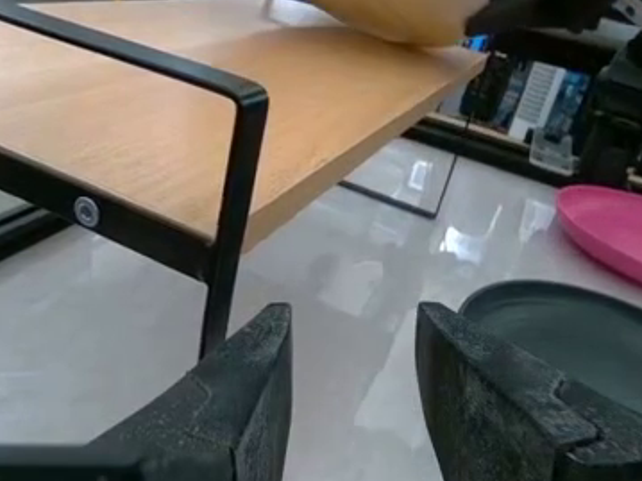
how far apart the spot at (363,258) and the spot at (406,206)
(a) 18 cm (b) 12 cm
(b) 12 cm
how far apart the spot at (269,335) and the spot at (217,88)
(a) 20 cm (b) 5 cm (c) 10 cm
(b) 5 cm
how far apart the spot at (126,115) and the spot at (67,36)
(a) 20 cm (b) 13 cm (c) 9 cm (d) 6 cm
(d) 6 cm
